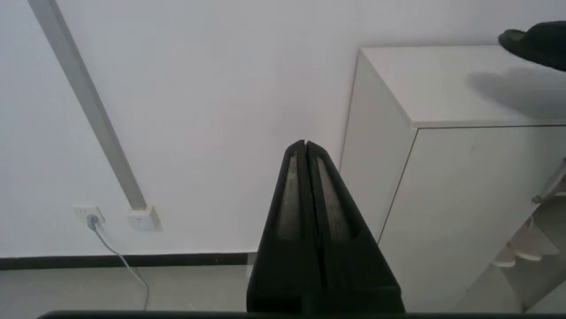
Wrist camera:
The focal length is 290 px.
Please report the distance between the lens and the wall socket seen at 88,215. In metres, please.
0.815 metres

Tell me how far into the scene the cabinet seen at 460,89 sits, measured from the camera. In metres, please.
0.403 metres

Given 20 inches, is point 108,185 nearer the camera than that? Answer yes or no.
No

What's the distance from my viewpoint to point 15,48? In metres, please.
0.538 metres

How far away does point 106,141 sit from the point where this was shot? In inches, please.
25.8 inches

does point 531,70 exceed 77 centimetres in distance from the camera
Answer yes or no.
No

